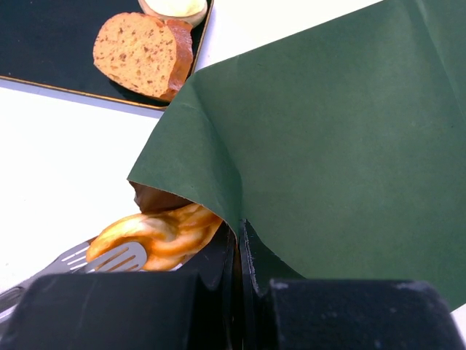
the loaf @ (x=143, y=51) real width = 8.0 centimeters
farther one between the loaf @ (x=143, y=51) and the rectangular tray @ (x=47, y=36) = the rectangular tray
